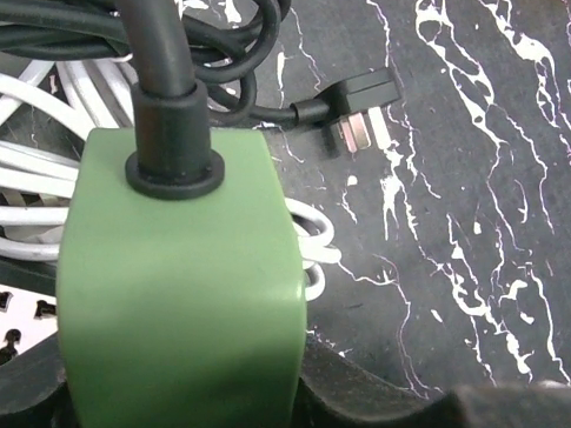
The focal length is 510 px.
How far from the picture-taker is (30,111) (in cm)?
21.8

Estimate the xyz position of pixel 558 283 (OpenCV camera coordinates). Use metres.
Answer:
(0.173, 0.046, 0.358)

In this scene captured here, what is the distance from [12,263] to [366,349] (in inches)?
6.24

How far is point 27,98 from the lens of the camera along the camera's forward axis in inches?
6.93

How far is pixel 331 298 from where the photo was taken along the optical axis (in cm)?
28.3

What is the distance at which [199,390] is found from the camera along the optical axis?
0.256ft

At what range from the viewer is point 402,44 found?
311mm

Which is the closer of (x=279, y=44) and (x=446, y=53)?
(x=279, y=44)

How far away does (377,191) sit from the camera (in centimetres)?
29.9

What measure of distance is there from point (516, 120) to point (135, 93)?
318 mm

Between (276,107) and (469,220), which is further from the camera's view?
(469,220)

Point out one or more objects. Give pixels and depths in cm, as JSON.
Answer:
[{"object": "green strip", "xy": [179, 295], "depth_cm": 7.1}]

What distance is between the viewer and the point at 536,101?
35.5cm

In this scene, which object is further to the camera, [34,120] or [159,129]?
[34,120]

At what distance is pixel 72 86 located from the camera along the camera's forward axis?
7.52 inches

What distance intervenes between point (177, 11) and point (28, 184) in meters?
0.142

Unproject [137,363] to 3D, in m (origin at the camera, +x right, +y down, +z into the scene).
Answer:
(-0.022, 0.023, 0.073)
